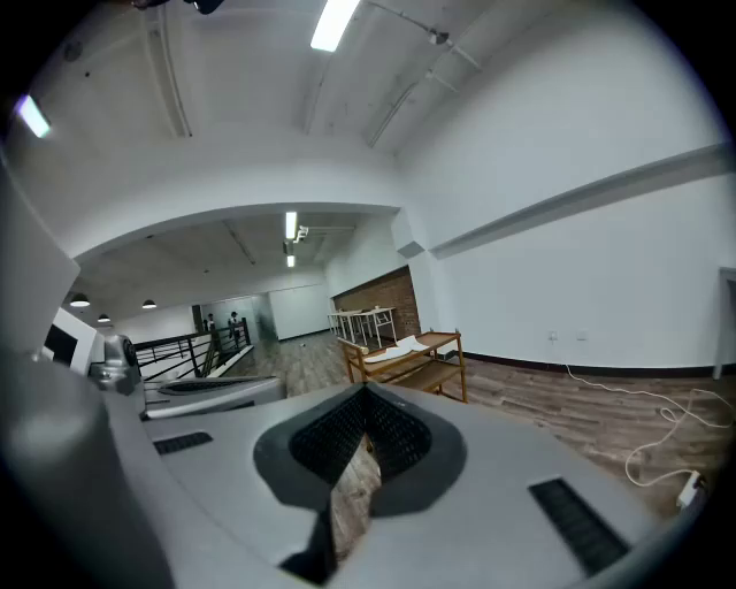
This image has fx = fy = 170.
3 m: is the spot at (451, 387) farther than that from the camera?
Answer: No
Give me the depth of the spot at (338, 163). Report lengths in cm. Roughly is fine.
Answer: About 182 cm
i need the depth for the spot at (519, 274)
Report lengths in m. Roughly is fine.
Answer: About 1.32 m
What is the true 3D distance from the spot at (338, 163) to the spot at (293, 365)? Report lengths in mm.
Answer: About 3523 mm
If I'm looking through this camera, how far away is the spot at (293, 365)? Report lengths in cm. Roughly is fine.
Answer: About 326 cm
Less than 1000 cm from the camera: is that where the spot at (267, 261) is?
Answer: Yes
